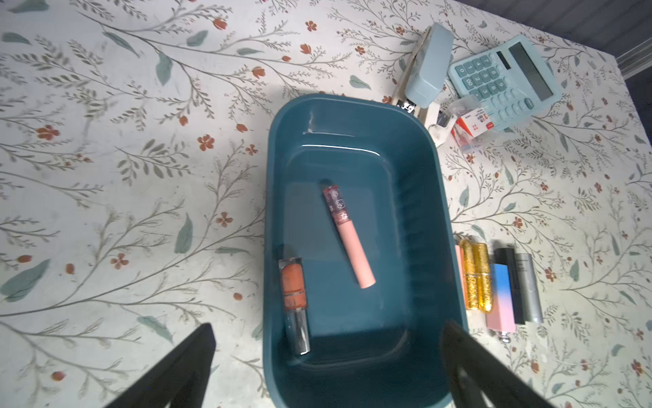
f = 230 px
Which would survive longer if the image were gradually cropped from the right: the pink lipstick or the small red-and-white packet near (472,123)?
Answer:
The pink lipstick.
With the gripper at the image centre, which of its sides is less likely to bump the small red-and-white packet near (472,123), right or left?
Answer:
Left.
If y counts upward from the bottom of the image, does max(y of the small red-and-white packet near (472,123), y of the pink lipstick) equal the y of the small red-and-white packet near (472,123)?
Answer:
Yes.
